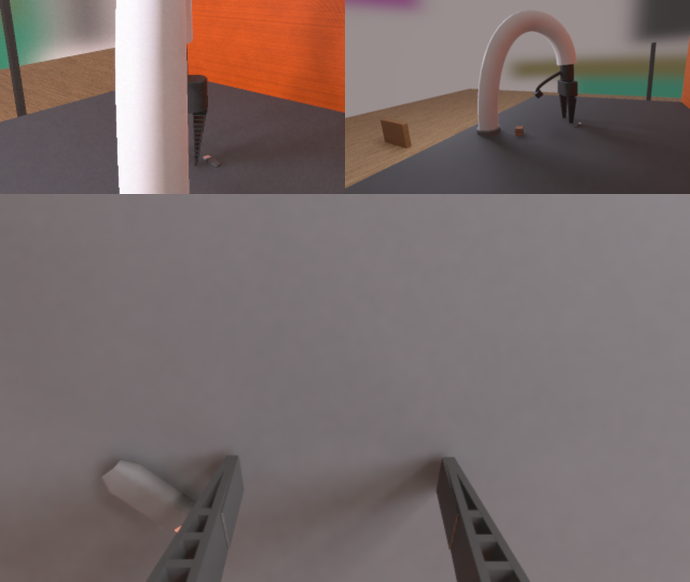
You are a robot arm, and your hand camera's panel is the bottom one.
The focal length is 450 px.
Q: As seen in the photo, which lies farther from the camera: pixel 42,249 or the plug seen at 148,493? Tell me briefly.
A: Looks like the plug seen at 148,493.
Q: distance the plug seen at 148,493 and pixel 471,376
(in meters) Tell me briefly.
A: approx 0.115 m
Q: camera to pixel 84,540 distance pls
(in meters) Tell me briefly.
A: Looks like 0.184 m.
